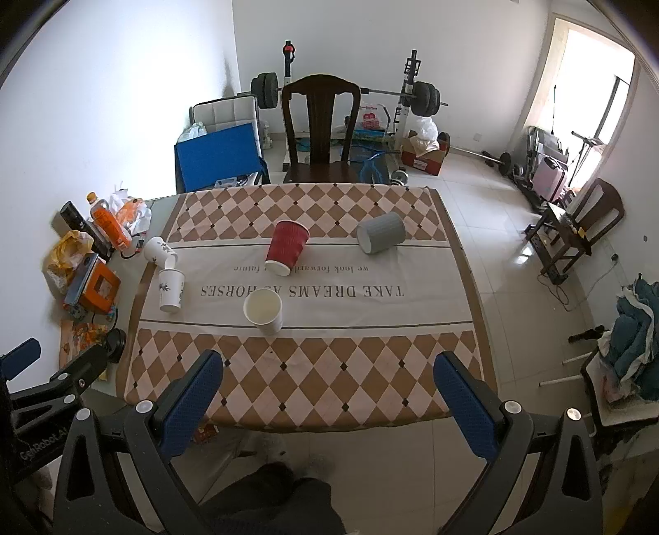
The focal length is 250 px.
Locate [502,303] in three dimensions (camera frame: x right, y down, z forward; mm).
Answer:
(1149, 154, 1378)

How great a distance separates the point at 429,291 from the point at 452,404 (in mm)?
532

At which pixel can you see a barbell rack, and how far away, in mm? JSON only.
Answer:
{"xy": [412, 99], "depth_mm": 1608}

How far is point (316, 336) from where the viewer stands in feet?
1.701

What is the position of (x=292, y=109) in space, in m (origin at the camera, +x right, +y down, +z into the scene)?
(-0.334, -1.619, 2.011)

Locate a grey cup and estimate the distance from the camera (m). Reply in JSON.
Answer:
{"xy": [380, 238], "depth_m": 0.580}

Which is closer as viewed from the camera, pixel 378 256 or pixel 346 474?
pixel 378 256

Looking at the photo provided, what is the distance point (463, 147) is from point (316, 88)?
2097 mm

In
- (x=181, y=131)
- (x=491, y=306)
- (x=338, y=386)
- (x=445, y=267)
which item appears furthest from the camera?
(x=491, y=306)

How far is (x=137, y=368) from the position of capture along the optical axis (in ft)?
1.471

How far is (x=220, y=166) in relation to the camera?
1.176 m

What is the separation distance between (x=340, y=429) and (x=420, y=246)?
0.496 metres

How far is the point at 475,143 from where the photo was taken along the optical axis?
2234 mm

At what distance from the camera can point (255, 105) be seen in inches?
44.28

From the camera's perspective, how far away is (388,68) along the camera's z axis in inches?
64.25

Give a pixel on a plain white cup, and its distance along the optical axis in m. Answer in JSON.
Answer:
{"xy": [264, 312], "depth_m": 0.456}

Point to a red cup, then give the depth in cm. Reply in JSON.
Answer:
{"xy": [286, 246], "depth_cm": 55.9}

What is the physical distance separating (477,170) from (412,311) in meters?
2.504

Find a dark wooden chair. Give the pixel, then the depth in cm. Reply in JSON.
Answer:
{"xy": [319, 124], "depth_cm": 119.7}

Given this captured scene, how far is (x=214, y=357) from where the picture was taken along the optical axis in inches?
4.11

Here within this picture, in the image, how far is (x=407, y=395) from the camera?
45.4 centimetres

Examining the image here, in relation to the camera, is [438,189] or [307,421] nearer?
[307,421]
